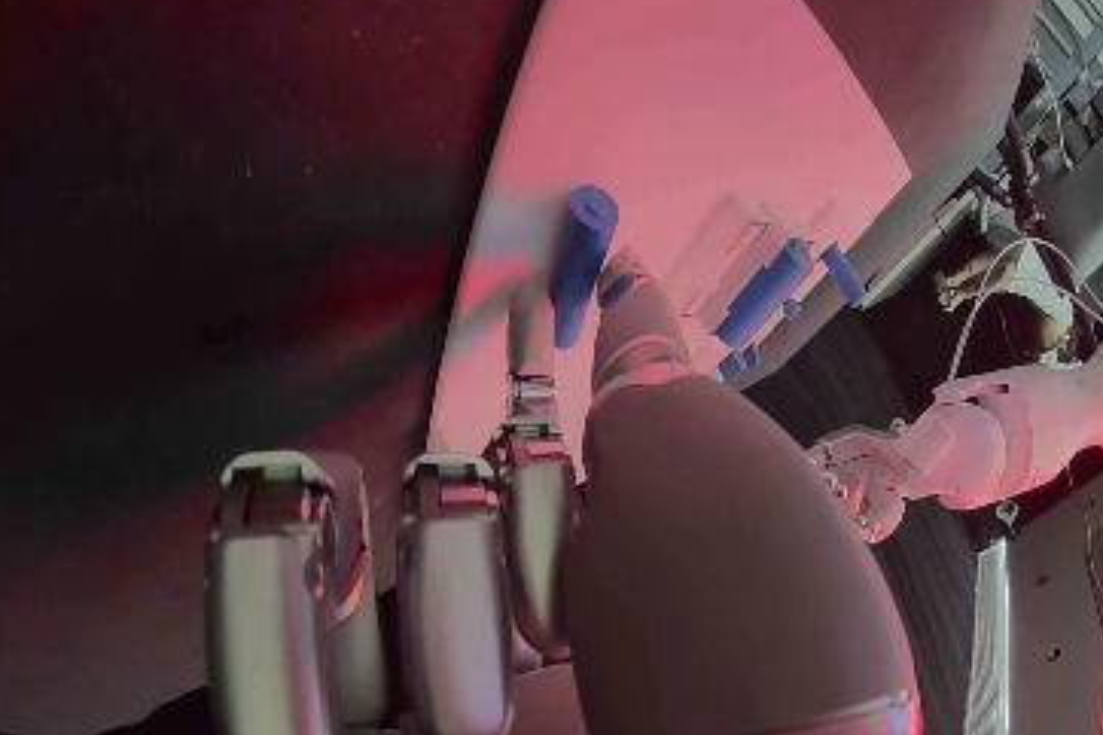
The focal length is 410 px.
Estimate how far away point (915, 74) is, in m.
0.159
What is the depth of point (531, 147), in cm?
9.3
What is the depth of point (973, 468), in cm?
30.3
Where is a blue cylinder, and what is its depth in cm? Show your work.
Location: (784, 276)
Edge pixels: (721, 340), (805, 248)
Apparent span = sqrt((805 - 721)**2 + (340 - 248)**2) = 125 px
Physical span ~ 5.9 cm
Depth = focal length * physical span / apparent span = 410 * 5.9 / 125 = 19.4 cm
